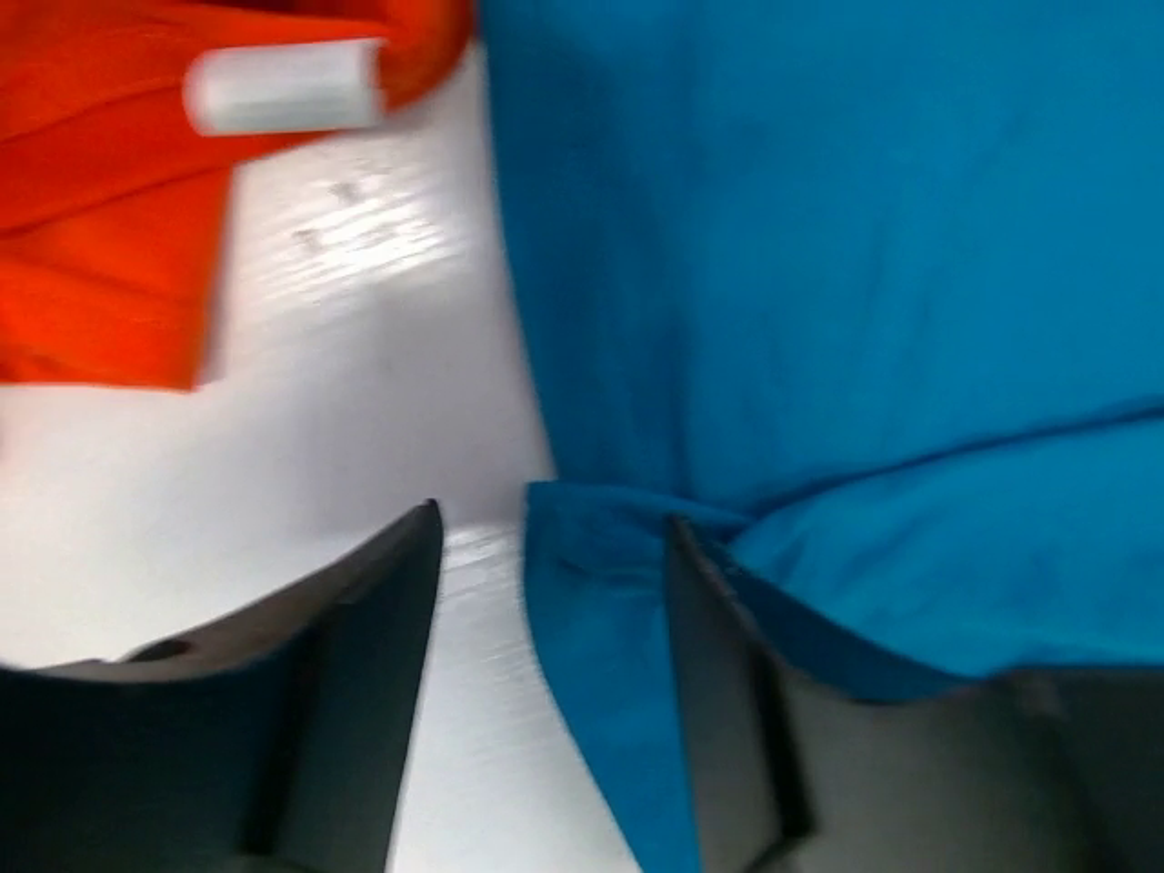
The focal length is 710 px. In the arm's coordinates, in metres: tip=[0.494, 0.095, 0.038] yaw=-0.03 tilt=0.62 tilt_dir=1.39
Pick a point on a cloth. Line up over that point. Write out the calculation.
Cloth: at (111, 182)
Where the gripper would land: (546, 492)
Error right in the picture ≈ -0.081 m
Error up in the picture ≈ 0.069 m
Picture right, in the arm's axes = (cos(yaw), sin(yaw)) = (cos(-0.03), sin(-0.03)) = (1.000, -0.030)
Picture up, in the arm's axes = (-sin(yaw), cos(yaw)) = (0.030, 1.000)
Move = error right × picture right + error up × picture up = -0.081 × (1.000, -0.030) + 0.069 × (0.030, 1.000) = (-0.079, 0.071) m
Goal = tip + move = (0.494, 0.095) + (-0.079, 0.071) = (0.415, 0.166) m
Length of the move = √((-0.079)² + 0.071²) = 0.106 m
Lined up before the move (within 0.02 m)? 0.106 ≥ 0.02, so no
